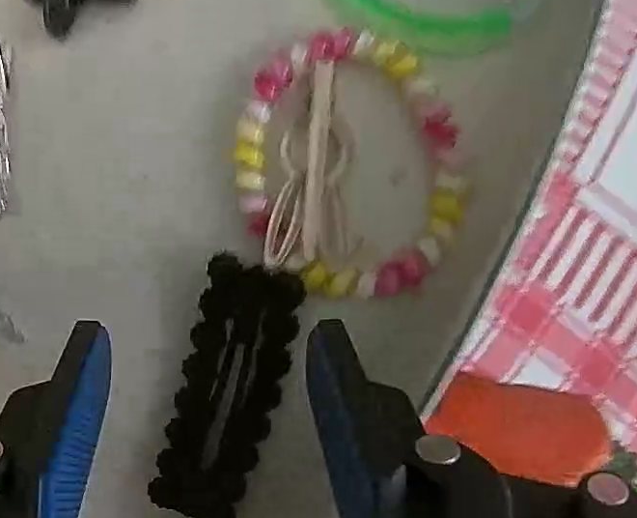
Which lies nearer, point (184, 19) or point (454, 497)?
point (454, 497)

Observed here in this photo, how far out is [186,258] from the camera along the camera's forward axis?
16.9 centimetres

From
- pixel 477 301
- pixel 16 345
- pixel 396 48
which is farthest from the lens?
pixel 16 345

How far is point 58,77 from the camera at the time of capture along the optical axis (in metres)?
0.177

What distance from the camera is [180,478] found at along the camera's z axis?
0.165 meters

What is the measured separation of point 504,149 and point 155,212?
101 millimetres

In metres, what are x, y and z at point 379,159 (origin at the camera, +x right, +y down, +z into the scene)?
(0.017, -0.026, 0.159)

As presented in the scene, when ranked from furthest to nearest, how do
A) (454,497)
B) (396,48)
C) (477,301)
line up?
(396,48), (477,301), (454,497)

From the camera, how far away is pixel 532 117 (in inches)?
5.94

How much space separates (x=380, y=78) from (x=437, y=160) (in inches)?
1.09

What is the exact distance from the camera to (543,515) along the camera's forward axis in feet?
0.257

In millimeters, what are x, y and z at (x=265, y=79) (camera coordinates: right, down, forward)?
(-14, -50, 161)

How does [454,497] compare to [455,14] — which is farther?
[455,14]

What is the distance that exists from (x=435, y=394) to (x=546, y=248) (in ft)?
0.188

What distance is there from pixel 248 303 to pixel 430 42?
8.7 centimetres

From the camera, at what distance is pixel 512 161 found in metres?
0.152

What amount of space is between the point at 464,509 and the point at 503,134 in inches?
4.24

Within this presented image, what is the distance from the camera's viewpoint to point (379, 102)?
159 millimetres

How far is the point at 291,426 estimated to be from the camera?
164 mm

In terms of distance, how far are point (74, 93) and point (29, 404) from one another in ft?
0.402

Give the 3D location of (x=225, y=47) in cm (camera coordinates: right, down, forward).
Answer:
(-2.7, -6.2, 16.7)

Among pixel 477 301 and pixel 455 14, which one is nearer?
pixel 477 301

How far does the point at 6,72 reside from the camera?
0.583ft
